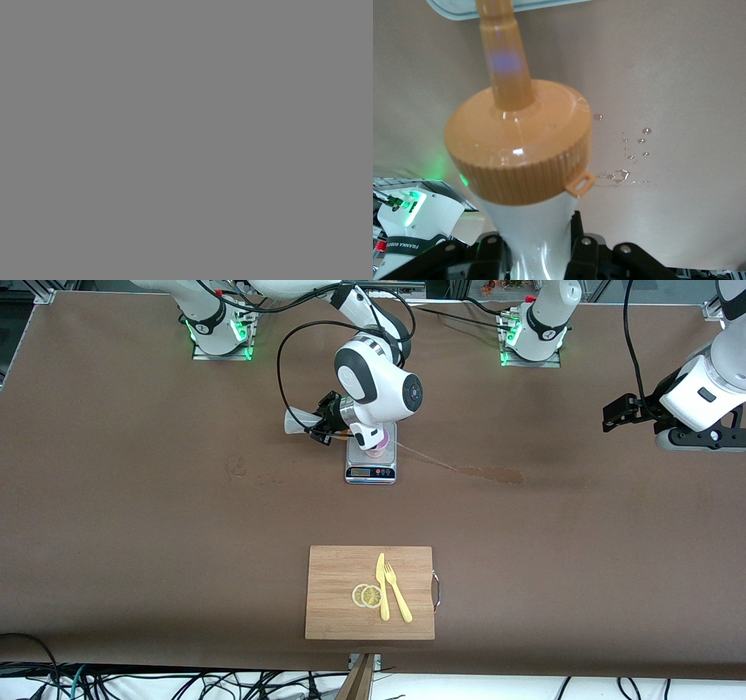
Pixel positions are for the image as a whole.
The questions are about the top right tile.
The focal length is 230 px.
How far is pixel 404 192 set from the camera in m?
0.54

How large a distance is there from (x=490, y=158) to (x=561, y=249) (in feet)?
0.24

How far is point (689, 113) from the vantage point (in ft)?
0.96

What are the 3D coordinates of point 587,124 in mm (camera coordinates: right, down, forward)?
(9, -6, 79)

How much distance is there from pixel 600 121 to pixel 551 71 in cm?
10.2

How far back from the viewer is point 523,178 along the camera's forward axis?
71mm

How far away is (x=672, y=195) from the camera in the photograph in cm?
47.3

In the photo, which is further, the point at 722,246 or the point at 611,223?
the point at 722,246

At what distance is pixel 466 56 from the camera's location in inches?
10.09

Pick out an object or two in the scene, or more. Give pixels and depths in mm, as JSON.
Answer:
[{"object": "orange cap", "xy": [519, 146], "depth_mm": 72}]

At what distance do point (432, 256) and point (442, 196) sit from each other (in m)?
0.52

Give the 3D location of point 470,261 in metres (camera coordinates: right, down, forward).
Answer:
(-0.043, 0.057, 0.106)

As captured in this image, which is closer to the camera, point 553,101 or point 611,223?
point 553,101

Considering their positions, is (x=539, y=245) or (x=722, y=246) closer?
(x=539, y=245)

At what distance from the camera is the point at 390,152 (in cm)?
44.3

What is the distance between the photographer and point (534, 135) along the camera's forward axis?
0.245 feet

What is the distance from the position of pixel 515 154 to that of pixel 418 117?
0.35 metres

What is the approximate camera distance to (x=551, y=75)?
0.27 meters
